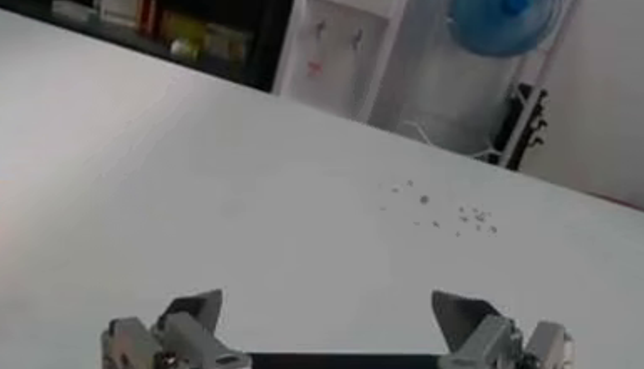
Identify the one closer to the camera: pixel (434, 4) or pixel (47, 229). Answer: pixel (47, 229)
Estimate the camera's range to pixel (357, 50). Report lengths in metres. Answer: 1.55 m
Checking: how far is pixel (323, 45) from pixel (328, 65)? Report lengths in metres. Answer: 0.06 m
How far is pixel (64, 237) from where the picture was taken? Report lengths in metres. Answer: 0.35 m
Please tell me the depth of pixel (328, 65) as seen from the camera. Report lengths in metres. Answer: 1.58 m
